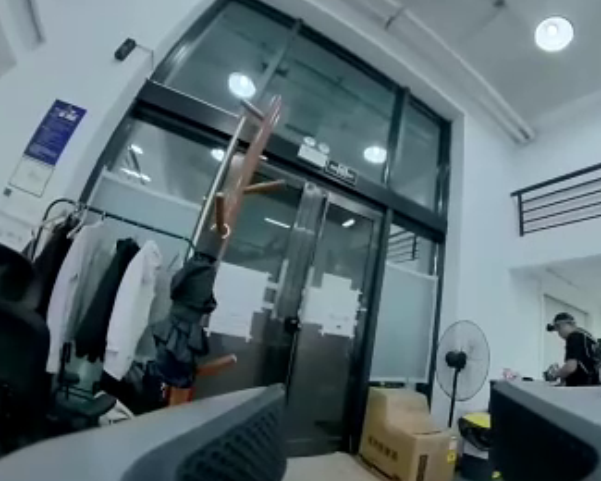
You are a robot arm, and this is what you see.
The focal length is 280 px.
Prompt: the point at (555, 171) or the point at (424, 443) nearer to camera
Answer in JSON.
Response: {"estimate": "point at (424, 443)"}

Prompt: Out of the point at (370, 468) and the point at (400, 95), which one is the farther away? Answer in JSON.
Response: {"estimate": "point at (400, 95)"}

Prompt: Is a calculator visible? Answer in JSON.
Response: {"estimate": false}

